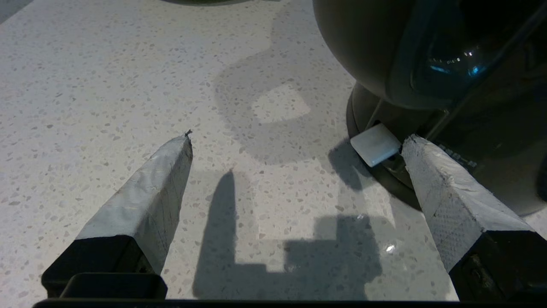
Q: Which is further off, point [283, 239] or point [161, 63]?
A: point [161, 63]
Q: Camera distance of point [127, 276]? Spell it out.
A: six centimetres
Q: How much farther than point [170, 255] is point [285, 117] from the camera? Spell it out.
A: five centimetres
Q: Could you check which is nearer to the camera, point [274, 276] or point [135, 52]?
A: point [274, 276]
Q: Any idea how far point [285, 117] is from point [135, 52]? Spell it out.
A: fifteen centimetres
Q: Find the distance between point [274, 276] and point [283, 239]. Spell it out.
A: two centimetres
